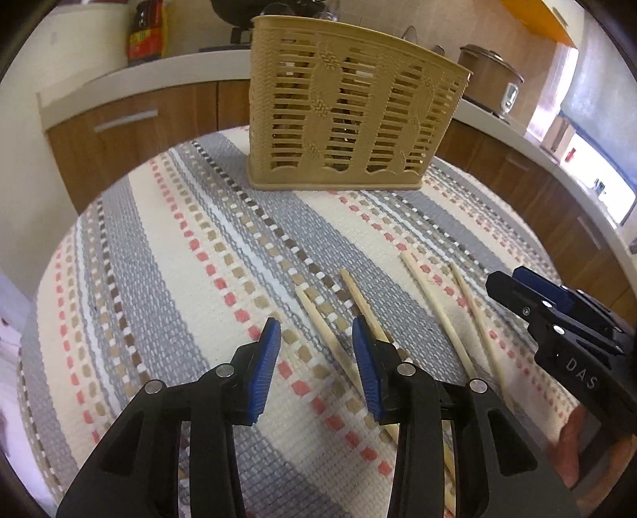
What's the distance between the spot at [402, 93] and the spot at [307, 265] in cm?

15.1

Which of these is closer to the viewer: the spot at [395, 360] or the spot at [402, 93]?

spot at [395, 360]

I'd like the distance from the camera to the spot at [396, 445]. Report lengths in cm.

9.7

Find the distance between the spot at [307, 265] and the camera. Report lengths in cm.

15.9

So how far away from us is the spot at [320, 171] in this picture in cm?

19.8

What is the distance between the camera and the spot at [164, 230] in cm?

15.8

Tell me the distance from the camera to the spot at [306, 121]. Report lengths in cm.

15.8

